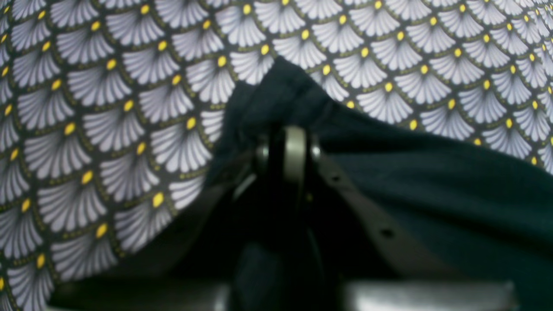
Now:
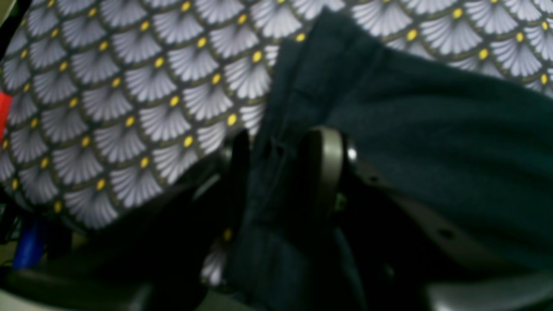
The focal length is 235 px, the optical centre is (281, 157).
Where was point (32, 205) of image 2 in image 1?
out of view
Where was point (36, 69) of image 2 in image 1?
out of view
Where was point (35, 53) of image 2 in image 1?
out of view
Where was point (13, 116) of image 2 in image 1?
out of view
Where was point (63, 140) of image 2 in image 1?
out of view
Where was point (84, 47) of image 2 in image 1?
out of view
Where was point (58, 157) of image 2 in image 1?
out of view
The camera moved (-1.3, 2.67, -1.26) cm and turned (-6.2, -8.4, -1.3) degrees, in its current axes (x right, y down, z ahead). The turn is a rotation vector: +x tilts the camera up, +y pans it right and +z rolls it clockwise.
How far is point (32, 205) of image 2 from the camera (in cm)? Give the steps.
Same point in image 1: out of view, so can't triangulate
Depth by eye ≈ 13.3 cm
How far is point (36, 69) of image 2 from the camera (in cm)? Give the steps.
Same point in image 1: out of view, so can't triangulate
Depth by eye ≈ 14.4 cm
